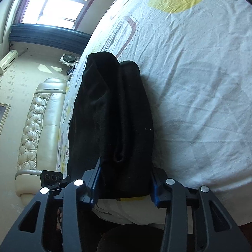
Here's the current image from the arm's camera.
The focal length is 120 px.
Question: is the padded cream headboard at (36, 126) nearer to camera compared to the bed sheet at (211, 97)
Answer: no

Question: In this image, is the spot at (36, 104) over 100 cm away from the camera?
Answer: yes

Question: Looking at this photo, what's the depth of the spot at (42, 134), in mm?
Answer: That's 1195 mm.

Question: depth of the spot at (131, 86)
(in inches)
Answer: The depth is 4.6 in.

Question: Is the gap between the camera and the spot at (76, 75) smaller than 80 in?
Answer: yes

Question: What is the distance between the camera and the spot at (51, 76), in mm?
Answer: 2045 mm.

